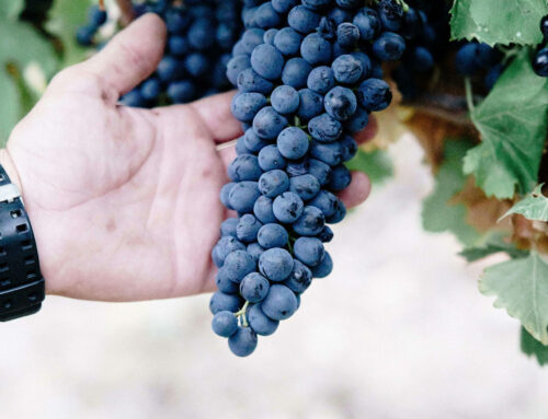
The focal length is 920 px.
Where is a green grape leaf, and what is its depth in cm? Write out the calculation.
Pixel: (445, 193)
Endpoints: (447, 230), (452, 140)
Apparent size = sqrt((452 - 447)^2 + (230 - 140)^2) = 90 px
Physical size ≈ 5.2 cm
Distance from the camera = focal length * physical size / apparent size = 920 * 5.2 / 90 = 53.2 cm
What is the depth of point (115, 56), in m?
0.46
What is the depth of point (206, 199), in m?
0.47
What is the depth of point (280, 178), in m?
0.39
